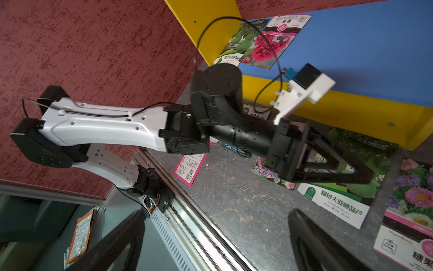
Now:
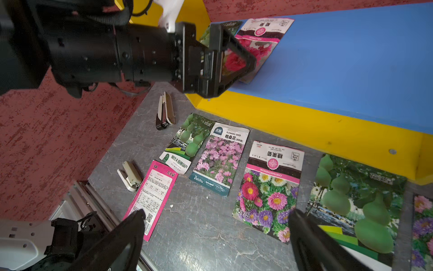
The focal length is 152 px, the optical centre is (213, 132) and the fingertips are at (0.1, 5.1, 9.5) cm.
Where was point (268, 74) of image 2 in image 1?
[286, 62]
